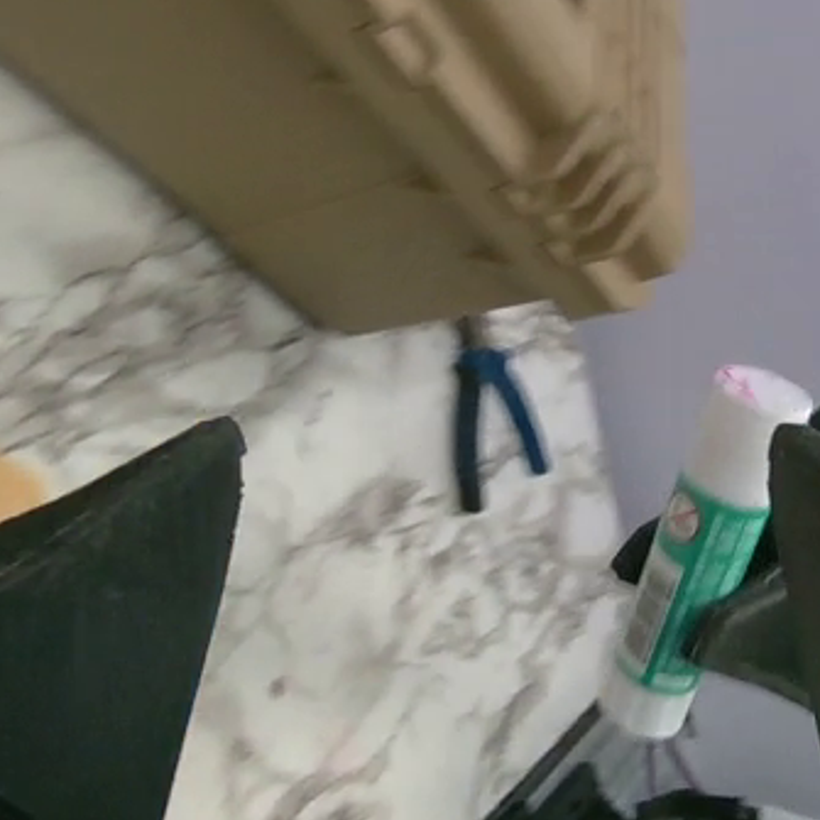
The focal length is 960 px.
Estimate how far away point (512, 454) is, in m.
0.723
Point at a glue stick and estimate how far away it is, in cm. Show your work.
Location: (715, 517)
Edge pixels: (627, 733), (772, 372)
Apparent span = √((772 - 627)² + (733 - 372)²) = 389 px
Actual span ≈ 8.0 cm
Depth = focal length × actual span / apparent span = 960 × 8.0 / 389 = 19.7 cm
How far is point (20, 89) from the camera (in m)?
0.404
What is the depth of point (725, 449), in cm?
17.7
